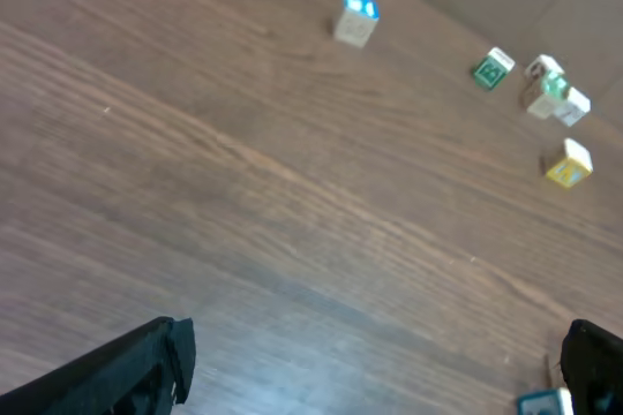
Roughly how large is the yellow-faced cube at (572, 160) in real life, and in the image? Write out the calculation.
Actual size: about 4.2 cm
Opposite edges: (553, 180), (584, 149)
Size in the image = sqrt((584 - 553)^2 + (180 - 149)^2) = 44 px
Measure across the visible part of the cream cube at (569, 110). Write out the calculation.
Actual size: about 4.0 cm
Opposite edges: (561, 121), (583, 94)
Size in the image = sqrt((583 - 561)^2 + (121 - 94)^2) = 35 px
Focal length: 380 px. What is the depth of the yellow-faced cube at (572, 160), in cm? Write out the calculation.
Depth = focal length * actual size / size in the image = 380 * 4.2 / 44 = 36.3 cm
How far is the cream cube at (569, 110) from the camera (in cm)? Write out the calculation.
Depth = focal length * actual size / size in the image = 380 * 4.0 / 35 = 43.4 cm
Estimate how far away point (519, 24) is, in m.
0.489
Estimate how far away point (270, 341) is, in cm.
16.5
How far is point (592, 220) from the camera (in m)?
0.361
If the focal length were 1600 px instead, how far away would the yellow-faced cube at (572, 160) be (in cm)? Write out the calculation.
Depth = focal length * actual size / size in the image = 1600 * 4.2 / 44 = 152.7 cm
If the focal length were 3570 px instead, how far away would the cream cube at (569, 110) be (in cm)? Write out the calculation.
Depth = focal length * actual size / size in the image = 3570 * 4.0 / 35 = 408.0 cm
